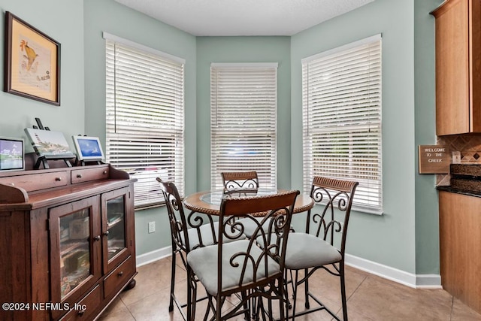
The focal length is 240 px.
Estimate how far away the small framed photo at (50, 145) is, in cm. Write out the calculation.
Endpoints: (24, 128), (75, 157)
Physical size: about 41.0 cm
Apparent size = sqrt((75 - 24)^2 + (157 - 128)^2) = 59 px
Depth = focal length * physical size / apparent size = 240 * 41.0 / 59 = 166.8 cm
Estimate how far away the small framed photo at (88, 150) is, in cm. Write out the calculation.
Endpoints: (73, 136), (104, 161)
Physical size: about 33.8 cm
Apparent size = sqrt((104 - 73)^2 + (161 - 136)^2) = 40 px
Depth = focal length * physical size / apparent size = 240 * 33.8 / 40 = 202.8 cm
